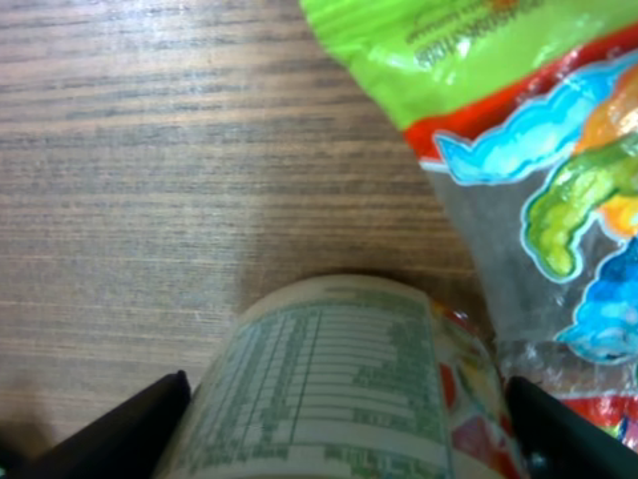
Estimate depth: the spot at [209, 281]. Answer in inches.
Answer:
Around 4.3 in.
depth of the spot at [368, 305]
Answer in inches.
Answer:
Around 3.3 in.
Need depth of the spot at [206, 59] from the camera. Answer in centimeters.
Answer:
Around 8.6 cm.
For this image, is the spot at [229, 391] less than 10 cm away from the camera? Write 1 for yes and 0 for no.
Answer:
1
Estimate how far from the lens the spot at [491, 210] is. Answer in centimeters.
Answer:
Around 6.5 cm.
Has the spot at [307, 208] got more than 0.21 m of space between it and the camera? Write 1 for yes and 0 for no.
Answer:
0
